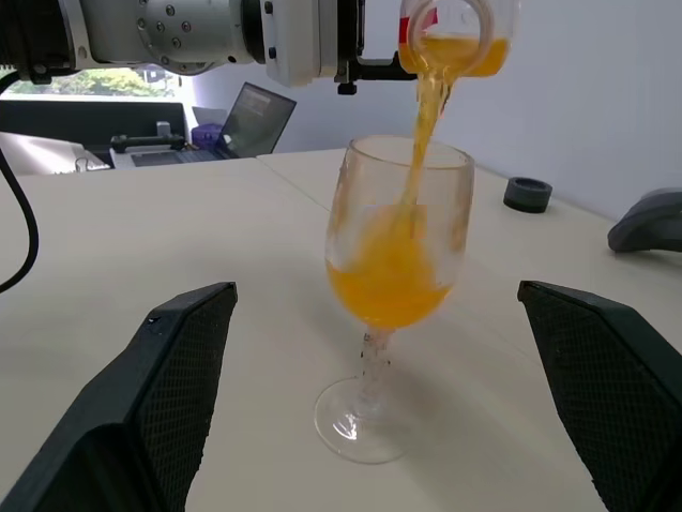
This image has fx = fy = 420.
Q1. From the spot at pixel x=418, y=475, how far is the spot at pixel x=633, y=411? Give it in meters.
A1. around 0.202 m

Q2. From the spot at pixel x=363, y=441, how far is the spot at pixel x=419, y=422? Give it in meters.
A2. around 0.040 m

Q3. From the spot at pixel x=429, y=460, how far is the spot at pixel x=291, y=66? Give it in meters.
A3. around 0.235 m

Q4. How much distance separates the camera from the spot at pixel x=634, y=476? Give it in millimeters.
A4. around 64 mm

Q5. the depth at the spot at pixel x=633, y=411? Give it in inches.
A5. around 2.5 in

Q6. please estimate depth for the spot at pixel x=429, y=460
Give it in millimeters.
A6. around 248 mm

